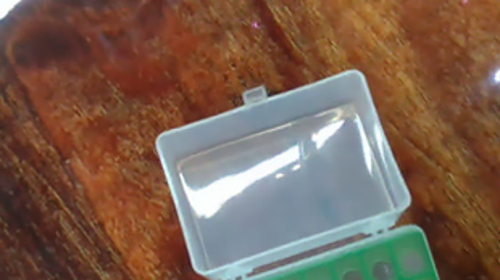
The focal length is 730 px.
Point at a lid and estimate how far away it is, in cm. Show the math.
Pixel: (281, 171)
Opposite edges: (176, 206), (385, 137)
Apparent span = sqrt((385 - 176)^2 + (206 - 137)^2) = 220 px
True span ≈ 15.8 cm
Distance = focal length * true span / apparent span = 730 * 15.8 / 220 = 52.4 cm
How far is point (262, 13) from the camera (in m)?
0.546
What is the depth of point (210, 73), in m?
0.549
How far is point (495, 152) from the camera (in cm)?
54.6
